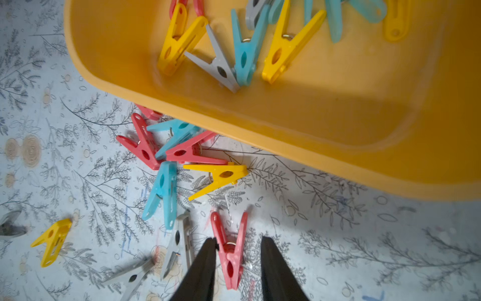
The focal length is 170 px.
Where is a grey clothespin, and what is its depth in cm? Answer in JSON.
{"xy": [219, 69], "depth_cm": 13.7}
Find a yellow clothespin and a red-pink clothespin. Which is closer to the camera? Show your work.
Yellow clothespin: at (54, 236), depth ≈ 18.6 cm
Red-pink clothespin: at (231, 250), depth ≈ 14.3 cm
Comparison: 14.3 < 18.6
Closer: red-pink clothespin
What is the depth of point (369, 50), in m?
0.120
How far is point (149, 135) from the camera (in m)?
0.166
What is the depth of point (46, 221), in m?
0.207
